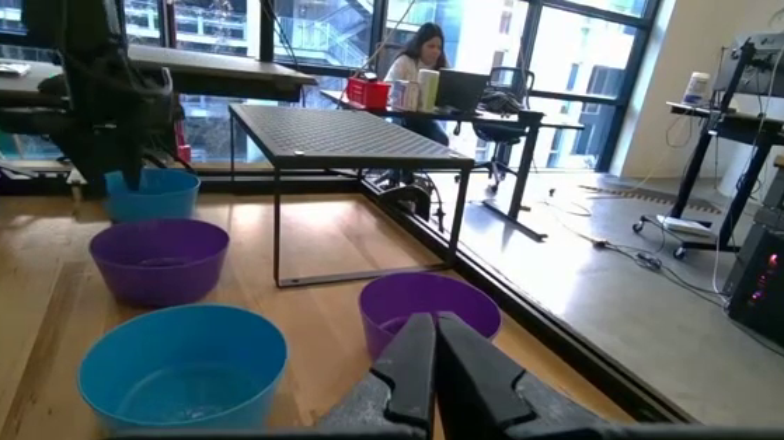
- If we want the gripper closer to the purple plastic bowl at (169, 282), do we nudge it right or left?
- Left.
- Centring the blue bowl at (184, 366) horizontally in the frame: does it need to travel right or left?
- Right.
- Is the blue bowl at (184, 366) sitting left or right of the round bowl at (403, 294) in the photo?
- Left.
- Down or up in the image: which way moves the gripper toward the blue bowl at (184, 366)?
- Down.
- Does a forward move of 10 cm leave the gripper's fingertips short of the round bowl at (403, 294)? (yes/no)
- Yes.
